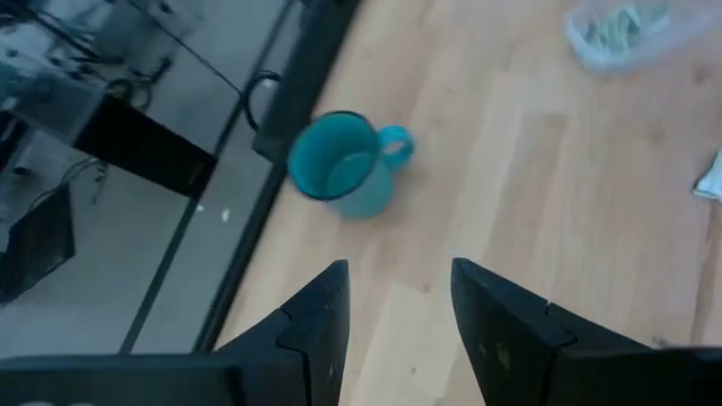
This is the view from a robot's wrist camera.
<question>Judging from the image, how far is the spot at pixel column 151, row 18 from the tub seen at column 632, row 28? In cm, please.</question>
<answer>278.9 centimeters.</answer>
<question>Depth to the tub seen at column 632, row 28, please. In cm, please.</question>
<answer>41.0 centimeters.</answer>
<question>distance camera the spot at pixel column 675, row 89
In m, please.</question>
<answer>0.398 meters.</answer>
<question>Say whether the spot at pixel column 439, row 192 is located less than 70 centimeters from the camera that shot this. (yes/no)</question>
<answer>Yes.</answer>
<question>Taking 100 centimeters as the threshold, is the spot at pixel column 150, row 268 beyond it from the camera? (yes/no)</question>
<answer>Yes.</answer>
